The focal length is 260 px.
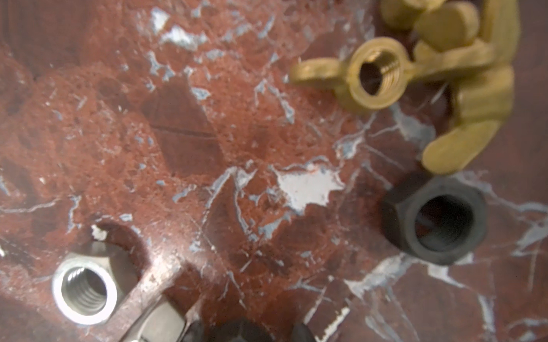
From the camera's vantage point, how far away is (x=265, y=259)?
92 millimetres

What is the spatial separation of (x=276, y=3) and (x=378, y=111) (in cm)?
4.5

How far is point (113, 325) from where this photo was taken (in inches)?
3.61

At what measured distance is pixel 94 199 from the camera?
87mm

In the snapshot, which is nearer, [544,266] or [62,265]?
[62,265]

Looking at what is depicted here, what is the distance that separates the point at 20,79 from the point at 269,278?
11.0 centimetres

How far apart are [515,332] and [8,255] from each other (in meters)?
0.189

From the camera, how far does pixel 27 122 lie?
84 mm

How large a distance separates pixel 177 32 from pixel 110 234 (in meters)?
0.071

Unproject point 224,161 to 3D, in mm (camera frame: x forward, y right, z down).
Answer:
(88, -18, -3)

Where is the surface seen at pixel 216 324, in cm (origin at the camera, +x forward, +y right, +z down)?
(9.3, -2.2, 5.5)

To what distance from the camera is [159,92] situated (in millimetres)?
85

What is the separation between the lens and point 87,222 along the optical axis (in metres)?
0.088

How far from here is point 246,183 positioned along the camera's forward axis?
3.51 inches

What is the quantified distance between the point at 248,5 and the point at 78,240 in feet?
0.321

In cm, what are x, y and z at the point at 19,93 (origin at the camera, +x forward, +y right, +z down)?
(8.3, -9.0, -2.6)

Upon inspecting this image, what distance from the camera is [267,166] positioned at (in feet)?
0.292

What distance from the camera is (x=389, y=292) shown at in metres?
0.095
